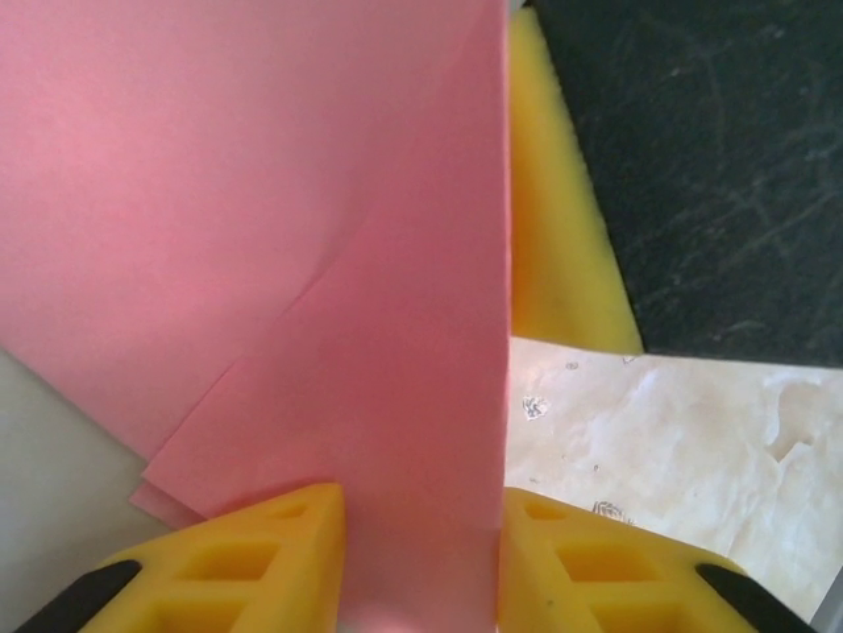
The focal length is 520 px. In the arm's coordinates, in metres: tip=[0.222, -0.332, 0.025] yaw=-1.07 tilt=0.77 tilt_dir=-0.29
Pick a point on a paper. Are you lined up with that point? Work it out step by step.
Paper: pixel (373, 389)
Where the gripper would land if it went straight down: (417, 510)
Error right in the picture ≈ -0.010 m
Error up in the picture ≈ 0.021 m
Picture right, in the arm's axes = (cos(yaw), sin(yaw)) = (cos(-1.07), sin(-1.07)) = (0.480, -0.877)
Picture up, in the arm's axes = (-sin(yaw), cos(yaw)) = (0.877, 0.480)
Move = error right × picture right + error up × picture up = -0.010 × (0.480, -0.877) + 0.021 × (0.877, 0.480) = (0.014, 0.019) m
New position = tip + move = (0.222, -0.332) + (0.014, 0.019) = (0.236, -0.313) m
Length of the move = √(0.014² + 0.019²) = 0.024 m
Lined up (within 0.02 m)? 0.024 ≥ 0.02, so no
